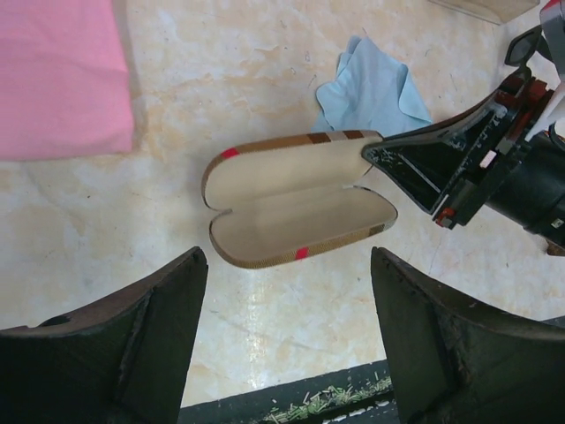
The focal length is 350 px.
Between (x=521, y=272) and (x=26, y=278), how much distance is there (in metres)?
0.572

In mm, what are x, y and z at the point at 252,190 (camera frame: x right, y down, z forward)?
(-27, -17, 262)

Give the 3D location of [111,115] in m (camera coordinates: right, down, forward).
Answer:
(-0.118, -0.065, 0.230)

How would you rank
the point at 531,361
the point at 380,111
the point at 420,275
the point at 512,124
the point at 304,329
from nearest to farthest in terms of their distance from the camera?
the point at 531,361 → the point at 420,275 → the point at 512,124 → the point at 304,329 → the point at 380,111

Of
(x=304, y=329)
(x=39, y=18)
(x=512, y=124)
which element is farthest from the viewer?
(x=304, y=329)

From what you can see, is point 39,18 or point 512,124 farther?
point 39,18

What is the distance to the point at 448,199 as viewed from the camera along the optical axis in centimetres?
24.7

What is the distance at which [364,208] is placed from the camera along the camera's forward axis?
0.976 feet

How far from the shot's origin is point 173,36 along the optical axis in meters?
0.284

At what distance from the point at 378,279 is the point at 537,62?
0.630 m

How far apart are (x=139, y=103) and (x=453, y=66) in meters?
0.402

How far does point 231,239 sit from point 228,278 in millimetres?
57

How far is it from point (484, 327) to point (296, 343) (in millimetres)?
266

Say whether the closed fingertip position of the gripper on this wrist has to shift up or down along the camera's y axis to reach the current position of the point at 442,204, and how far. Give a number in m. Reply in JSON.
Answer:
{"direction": "up", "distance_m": 0.025}

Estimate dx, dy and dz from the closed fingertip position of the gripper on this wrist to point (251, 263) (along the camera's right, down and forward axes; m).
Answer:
(-0.025, 0.015, 0.081)

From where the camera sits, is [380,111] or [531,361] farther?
[380,111]

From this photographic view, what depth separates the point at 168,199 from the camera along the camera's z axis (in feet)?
0.890

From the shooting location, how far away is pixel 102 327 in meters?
0.069

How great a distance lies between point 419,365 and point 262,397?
248 mm

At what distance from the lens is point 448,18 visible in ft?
1.508

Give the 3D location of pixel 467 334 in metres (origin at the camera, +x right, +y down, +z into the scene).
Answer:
(0.036, 0.024, 0.068)

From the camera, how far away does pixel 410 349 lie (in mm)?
101

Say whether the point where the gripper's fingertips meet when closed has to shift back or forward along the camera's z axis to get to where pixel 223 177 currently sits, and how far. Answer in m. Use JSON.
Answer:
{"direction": "forward", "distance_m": 0.089}

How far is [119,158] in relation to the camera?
0.257 meters

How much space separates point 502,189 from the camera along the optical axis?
0.731ft

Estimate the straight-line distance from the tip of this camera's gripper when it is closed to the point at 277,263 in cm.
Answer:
9.0

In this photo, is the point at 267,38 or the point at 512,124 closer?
the point at 512,124
